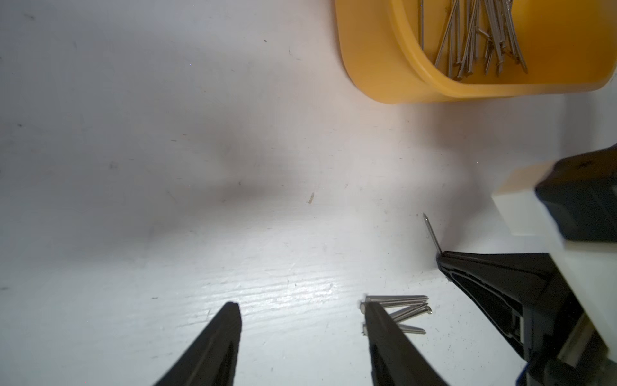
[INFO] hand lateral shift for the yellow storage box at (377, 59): Right 4.0 centimeters.
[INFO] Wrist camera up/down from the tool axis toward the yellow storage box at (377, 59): Up.
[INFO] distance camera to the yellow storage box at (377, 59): 12.2 centimeters.
